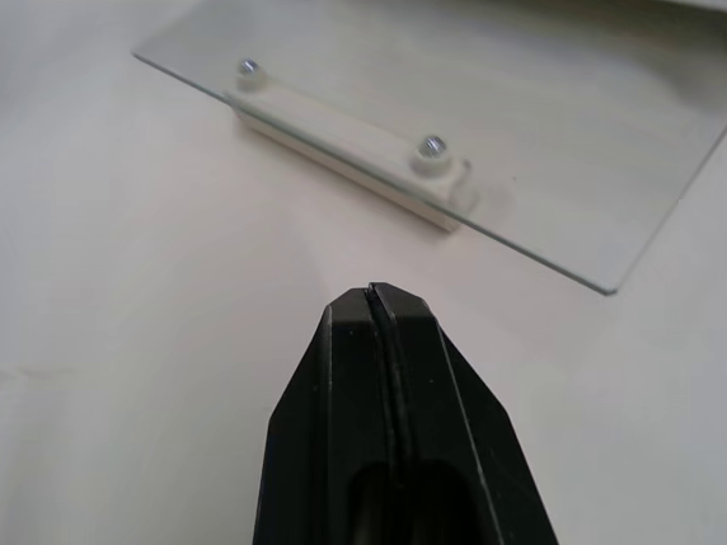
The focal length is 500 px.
(1) Distance of the spot at x=409, y=398 from the lens?
Solution: about 6 cm
(2) Please tell me the depth of the spot at x=558, y=351 as seen from the camera.
Solution: about 14 cm
(3) How far off is the spot at x=509, y=197 from whoever took this picture?
Solution: about 17 cm
(4) How far does the camera sit from the spot at x=548, y=383?
Solution: about 14 cm
(5) Compare the spot at x=362, y=343 with the spot at x=323, y=268: which one is closer to the camera?
Solution: the spot at x=362, y=343
(6) How far is the spot at x=409, y=398 from the spot at x=558, y=351?
Solution: about 9 cm
